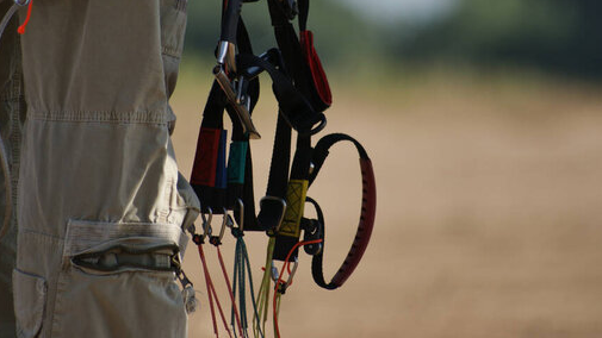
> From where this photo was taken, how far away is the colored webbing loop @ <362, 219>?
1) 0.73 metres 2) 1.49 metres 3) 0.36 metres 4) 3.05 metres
2
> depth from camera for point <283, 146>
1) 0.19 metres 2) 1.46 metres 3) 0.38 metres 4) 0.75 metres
2
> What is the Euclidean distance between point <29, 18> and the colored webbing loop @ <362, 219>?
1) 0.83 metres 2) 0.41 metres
2
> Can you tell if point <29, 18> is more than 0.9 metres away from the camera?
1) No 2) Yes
2
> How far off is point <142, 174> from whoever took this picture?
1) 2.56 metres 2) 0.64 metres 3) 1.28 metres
3
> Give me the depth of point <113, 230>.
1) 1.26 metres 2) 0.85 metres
1
